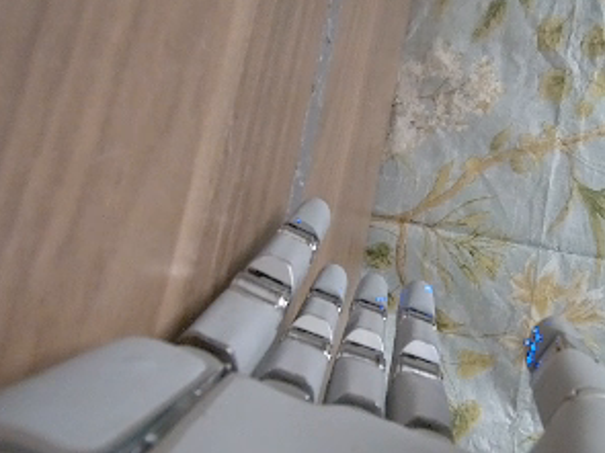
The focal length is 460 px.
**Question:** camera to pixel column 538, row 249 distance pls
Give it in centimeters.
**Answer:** 42.4

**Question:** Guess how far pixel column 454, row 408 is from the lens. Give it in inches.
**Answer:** 17.0

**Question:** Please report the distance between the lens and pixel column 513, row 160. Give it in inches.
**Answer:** 17.5

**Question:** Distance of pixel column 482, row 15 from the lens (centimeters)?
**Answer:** 48.6

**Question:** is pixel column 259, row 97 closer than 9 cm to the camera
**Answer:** No.

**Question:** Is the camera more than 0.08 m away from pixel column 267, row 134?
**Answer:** Yes.

